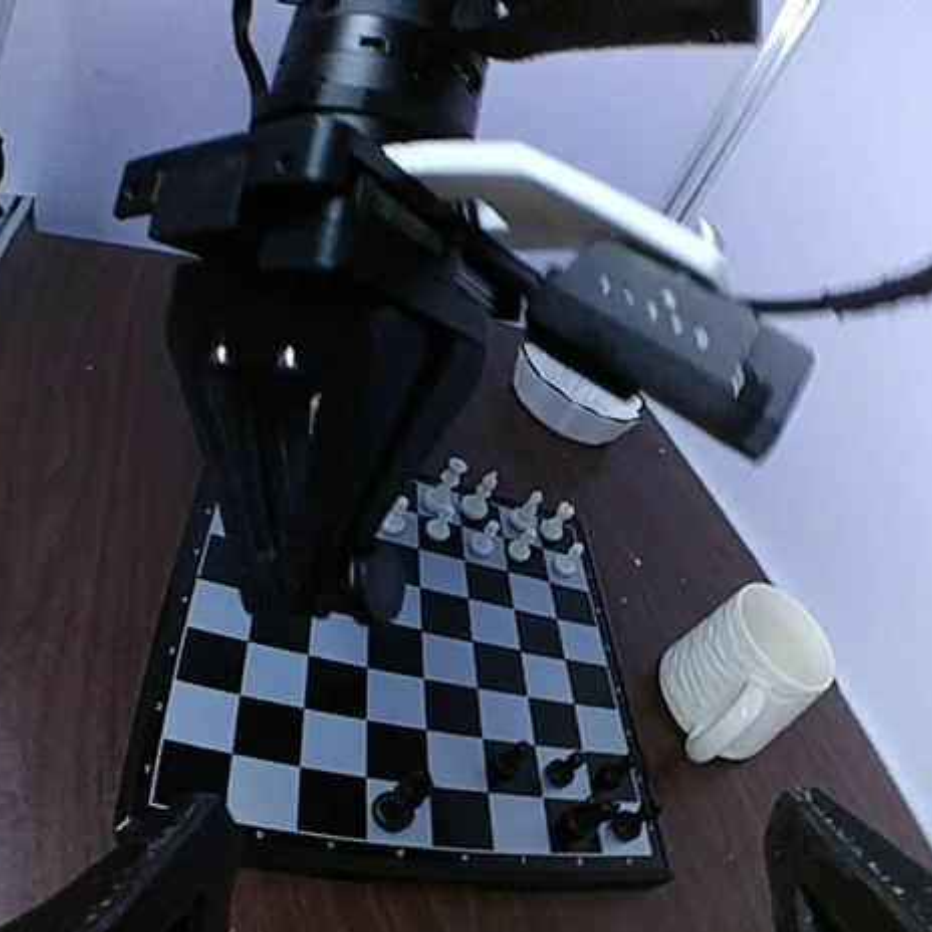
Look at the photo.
The white mug at pixel (752, 667) lies roughly 341 millimetres from the fingertips.
The distance from the fingertips to the board at pixel (493, 657) is 295 millimetres.
